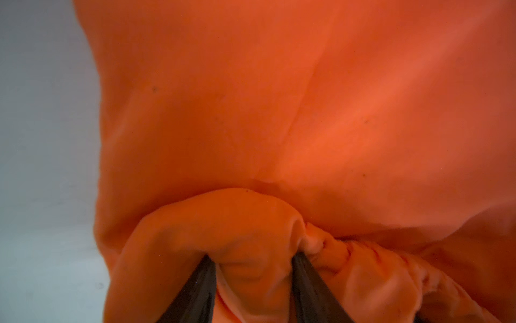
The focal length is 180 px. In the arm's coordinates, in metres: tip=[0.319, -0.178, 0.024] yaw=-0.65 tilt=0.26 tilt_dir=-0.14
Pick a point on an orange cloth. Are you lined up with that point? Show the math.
Orange cloth: at (285, 115)
Going straight down, the gripper lands at: (256, 261)
Error right in the picture ≈ 0.013 m
Error up in the picture ≈ 0.070 m
Picture right, in the arm's axes = (cos(yaw), sin(yaw)) = (cos(-0.65), sin(-0.65)) = (0.796, -0.605)
Picture up, in the arm's axes = (-sin(yaw), cos(yaw)) = (0.605, 0.796)
Move = error right * picture right + error up * picture up = 0.013 * (0.796, -0.605) + 0.070 * (0.605, 0.796) = (0.053, 0.048) m
Target = tip + move = (0.319, -0.178) + (0.053, 0.048) = (0.372, -0.130) m
Length of the move = sqrt(0.053^2 + 0.048^2) = 0.072 m
Lined up (within 0.02 m)? 0.072 >= 0.02, so no
